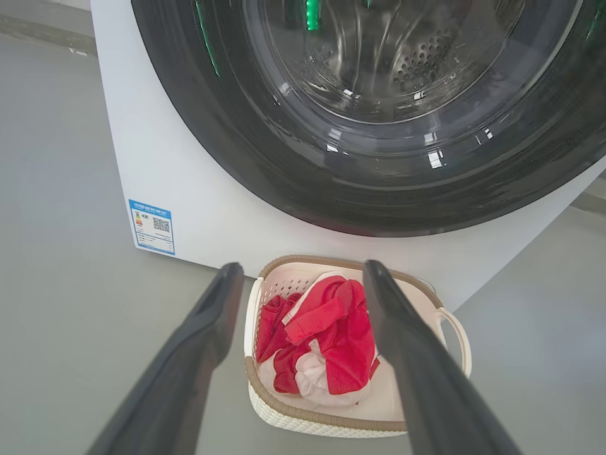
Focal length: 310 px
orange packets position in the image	Not in the image
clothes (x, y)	column 328, row 342
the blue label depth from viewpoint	50 centimetres
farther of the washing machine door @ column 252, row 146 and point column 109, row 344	Point column 109, row 344
